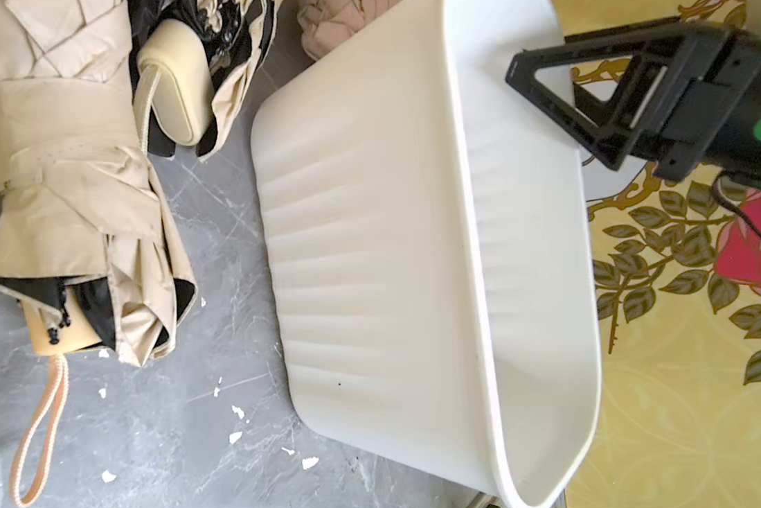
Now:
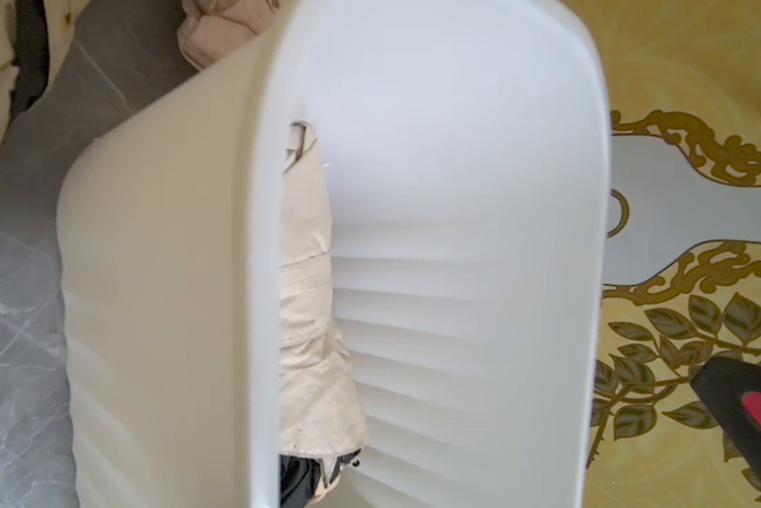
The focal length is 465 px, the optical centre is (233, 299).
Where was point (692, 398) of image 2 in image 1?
[679, 270]
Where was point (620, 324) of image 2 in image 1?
[612, 228]
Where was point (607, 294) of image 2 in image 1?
[598, 205]
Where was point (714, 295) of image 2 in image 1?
[676, 187]
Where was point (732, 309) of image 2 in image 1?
[692, 194]
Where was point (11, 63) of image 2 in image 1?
[258, 47]
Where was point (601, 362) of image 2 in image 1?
[603, 262]
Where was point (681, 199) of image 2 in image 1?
hidden
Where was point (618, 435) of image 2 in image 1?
[628, 318]
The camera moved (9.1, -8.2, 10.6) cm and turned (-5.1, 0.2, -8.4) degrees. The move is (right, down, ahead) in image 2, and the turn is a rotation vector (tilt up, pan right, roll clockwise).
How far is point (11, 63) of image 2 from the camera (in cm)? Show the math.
Match in image 1: (258, 47)
Lens distortion: small, but non-square pixels can throw off triangulation
Estimated depth ~ 12.4 cm
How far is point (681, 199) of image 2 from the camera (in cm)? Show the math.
Match in image 1: hidden, so can't triangulate
Estimated depth ~ 38.2 cm
